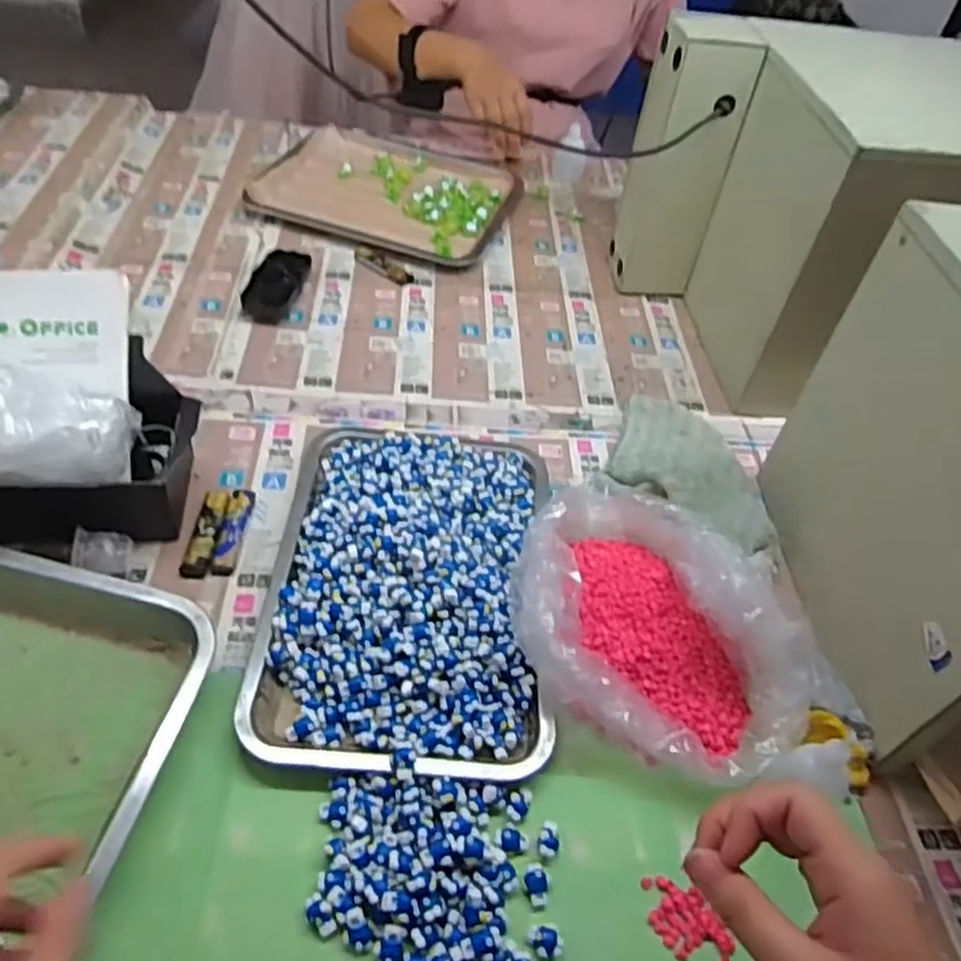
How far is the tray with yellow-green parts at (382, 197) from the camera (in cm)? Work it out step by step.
Edge pixels: (268, 165), (502, 225)
Actual size: about 31.6 cm
Apparent size = sqrt((502 - 268)^2 + (225 - 165)^2) = 242 px
Focal length: about 750 px
Distance from the camera = focal length * actual size / apparent size = 750 * 31.6 / 242 = 97.9 cm
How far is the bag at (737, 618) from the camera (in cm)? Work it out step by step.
Edge pixels: (515, 571), (848, 786)
Actual size: about 28.2 cm
Apparent size = sqrt((848 - 515)^2 + (786 - 571)^2) = 396 px
Distance from the camera = focal length * actual size / apparent size = 750 * 28.2 / 396 = 53.4 cm
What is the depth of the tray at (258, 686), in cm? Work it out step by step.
Edge pixels: (376, 429), (376, 772)
Actual size: about 25.7 cm
Apparent size = 772 - 429 = 343 px
Distance from the camera = focal length * actual size / apparent size = 750 * 25.7 / 343 = 56.2 cm
